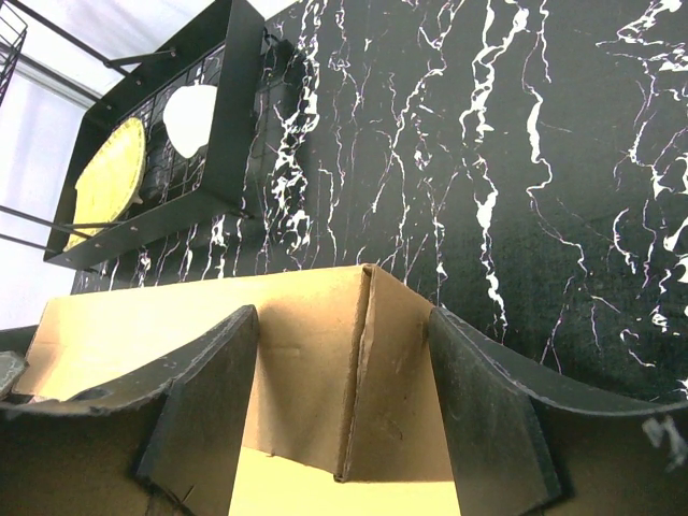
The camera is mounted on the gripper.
Query: Looking at this frame, how far are the fingertips from the box located at (345, 405)?
Result: 3.7 cm.
